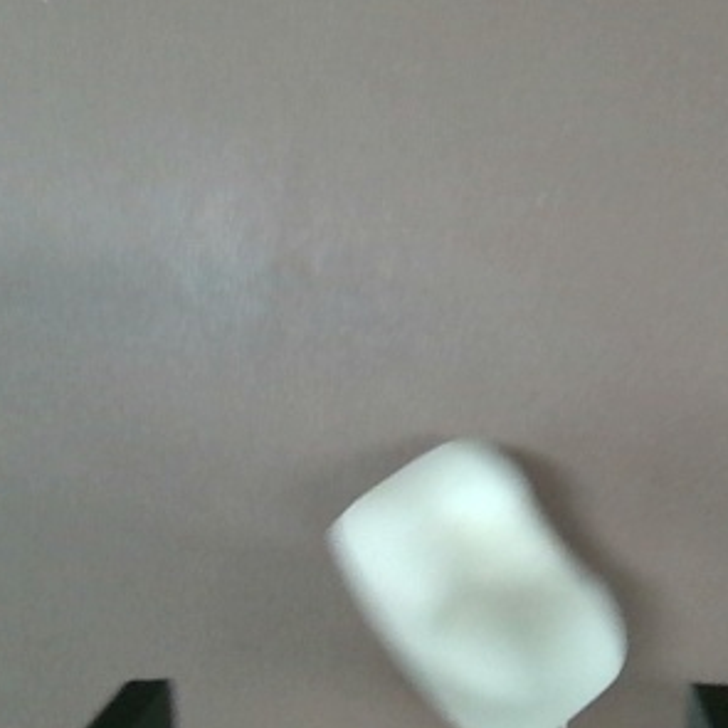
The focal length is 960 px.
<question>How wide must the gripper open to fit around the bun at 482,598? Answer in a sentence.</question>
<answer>The breadth of the bun at 482,598 is about 1.9 inches.</answer>
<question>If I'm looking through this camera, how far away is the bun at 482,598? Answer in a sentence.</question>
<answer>In this image, the depth of the bun at 482,598 is roughly 8.6 inches.</answer>
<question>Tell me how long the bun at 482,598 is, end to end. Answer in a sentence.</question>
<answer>From one end to the other, the bun at 482,598 is roughly 2.7 inches.</answer>
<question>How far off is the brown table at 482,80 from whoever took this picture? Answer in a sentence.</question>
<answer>From the viewpoint of this photo, the brown table at 482,80 is 8.8 inches away.</answer>
